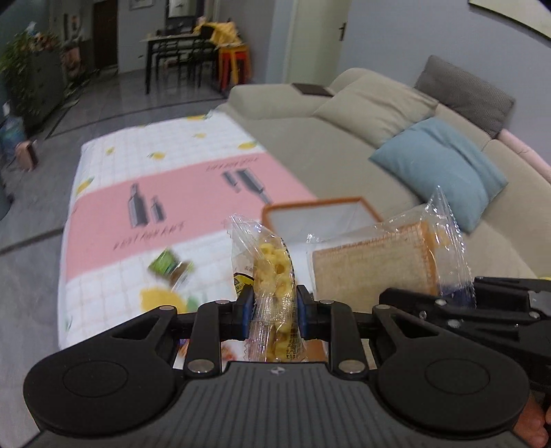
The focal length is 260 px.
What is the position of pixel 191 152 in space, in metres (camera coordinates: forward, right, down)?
(0.780, -0.279, -0.254)

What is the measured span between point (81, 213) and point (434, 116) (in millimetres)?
1346

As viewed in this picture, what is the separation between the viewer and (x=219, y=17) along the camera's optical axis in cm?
293.6

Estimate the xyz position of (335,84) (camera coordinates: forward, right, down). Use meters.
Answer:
(1.355, 0.353, -0.882)

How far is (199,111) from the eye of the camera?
2.228 meters

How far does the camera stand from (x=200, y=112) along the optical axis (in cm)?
221.2

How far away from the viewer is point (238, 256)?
0.492 ft

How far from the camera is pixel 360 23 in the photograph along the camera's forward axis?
4.097 feet

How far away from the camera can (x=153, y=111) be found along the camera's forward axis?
2.195m

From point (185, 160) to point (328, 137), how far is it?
56.0 centimetres

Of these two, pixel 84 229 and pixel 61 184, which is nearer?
pixel 84 229

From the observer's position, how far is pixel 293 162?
0.803 m

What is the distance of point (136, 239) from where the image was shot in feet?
1.624

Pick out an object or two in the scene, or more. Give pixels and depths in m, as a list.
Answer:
- table [103, 220]: 0.520 m
- beige sofa [344, 116]: 1.020 m
- blue cushion [444, 165]: 0.694 m
- green packet [169, 265]: 0.434 m

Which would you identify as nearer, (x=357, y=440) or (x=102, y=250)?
(x=357, y=440)

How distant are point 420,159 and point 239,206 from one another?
597mm

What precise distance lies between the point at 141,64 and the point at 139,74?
0.899ft

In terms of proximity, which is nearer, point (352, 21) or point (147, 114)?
point (352, 21)
